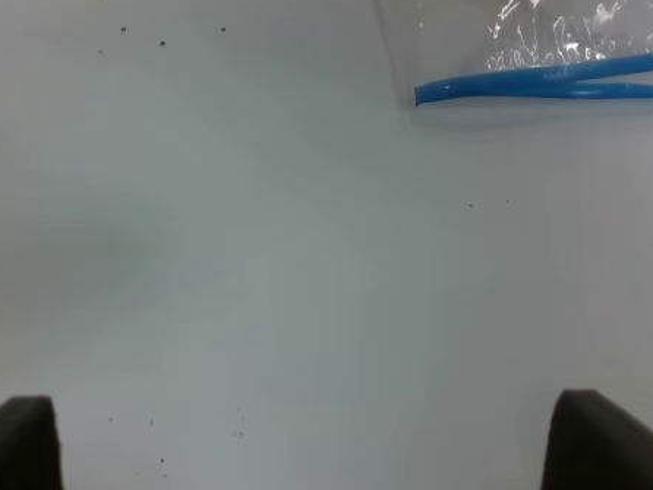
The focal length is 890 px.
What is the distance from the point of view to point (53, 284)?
383mm

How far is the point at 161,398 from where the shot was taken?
0.362 metres

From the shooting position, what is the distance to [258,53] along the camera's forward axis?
0.461 meters

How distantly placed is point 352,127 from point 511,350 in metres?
0.134

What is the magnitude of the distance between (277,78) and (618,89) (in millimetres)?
172

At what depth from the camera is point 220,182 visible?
16.41 inches

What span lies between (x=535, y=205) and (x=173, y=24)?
0.209 meters

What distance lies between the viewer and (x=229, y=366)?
37.1 centimetres

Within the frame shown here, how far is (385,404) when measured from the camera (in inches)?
14.47

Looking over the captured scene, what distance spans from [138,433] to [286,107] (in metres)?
0.179

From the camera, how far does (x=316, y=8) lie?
0.481 meters

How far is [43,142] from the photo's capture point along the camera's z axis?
16.57 inches

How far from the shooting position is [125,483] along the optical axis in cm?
34.5

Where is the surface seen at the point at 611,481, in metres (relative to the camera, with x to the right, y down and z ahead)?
(0.032, 0.027, 0.104)

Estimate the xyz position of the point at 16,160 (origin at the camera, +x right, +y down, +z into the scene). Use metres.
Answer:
(-0.146, -0.040, 0.414)

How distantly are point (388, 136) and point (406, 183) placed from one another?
2.9 cm

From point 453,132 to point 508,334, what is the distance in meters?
0.110

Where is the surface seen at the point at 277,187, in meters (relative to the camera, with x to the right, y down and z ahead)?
(-0.023, -0.027, 0.417)
